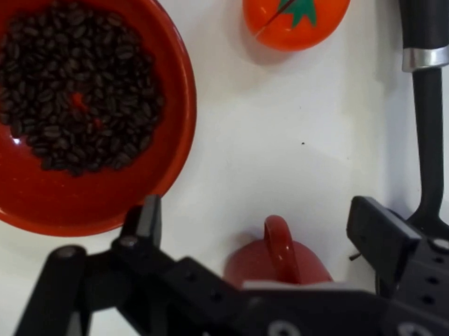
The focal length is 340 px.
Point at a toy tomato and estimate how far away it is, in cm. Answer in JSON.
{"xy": [292, 24], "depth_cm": 18.8}
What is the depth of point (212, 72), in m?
0.24
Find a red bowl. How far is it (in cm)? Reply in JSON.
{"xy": [54, 204], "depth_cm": 23.2}
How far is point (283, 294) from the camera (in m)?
0.09
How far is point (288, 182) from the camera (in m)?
0.25
